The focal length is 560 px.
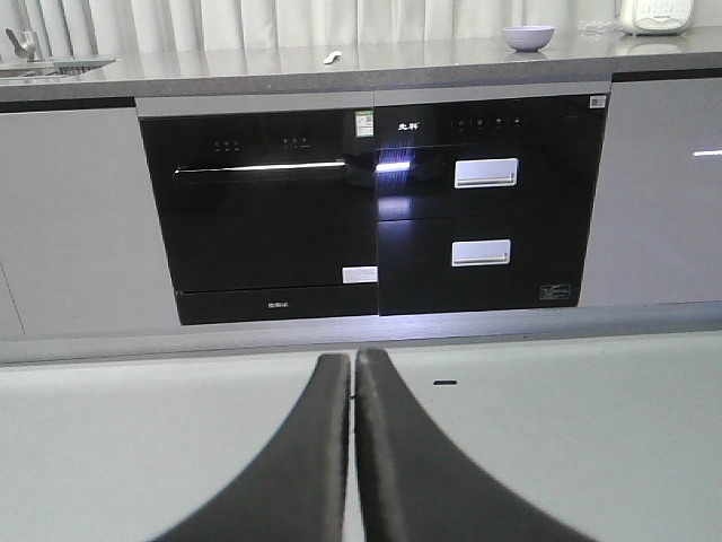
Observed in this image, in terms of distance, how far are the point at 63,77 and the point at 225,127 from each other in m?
0.429

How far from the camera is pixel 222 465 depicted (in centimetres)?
128.5

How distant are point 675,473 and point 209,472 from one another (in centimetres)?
101.2

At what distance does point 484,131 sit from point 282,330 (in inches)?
31.71

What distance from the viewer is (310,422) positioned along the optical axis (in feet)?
0.288

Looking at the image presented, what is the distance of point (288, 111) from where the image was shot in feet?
4.549

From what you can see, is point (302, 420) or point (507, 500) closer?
point (507, 500)

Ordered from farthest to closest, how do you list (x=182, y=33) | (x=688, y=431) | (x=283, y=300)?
1. (x=182, y=33)
2. (x=283, y=300)
3. (x=688, y=431)

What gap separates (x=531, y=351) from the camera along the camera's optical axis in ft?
5.377

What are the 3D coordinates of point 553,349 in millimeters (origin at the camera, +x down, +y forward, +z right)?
(297, 1645, 604)

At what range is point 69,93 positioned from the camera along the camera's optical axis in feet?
4.443

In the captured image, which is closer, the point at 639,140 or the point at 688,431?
the point at 688,431

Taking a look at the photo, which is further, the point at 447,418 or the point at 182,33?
the point at 182,33

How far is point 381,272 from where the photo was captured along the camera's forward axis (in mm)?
1592

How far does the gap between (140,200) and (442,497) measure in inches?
59.59

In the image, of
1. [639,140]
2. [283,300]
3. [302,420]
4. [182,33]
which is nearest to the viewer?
[302,420]

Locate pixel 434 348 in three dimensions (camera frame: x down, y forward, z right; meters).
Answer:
(0.301, 1.678, 0.265)

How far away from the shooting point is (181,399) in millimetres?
1512

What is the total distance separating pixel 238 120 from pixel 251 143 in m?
0.065

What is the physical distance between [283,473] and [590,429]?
145.5 cm

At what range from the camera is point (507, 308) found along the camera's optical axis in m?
1.657

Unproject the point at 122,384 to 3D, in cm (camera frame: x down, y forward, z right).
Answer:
(38.1, 158.0, -62.3)

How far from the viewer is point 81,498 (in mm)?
1221
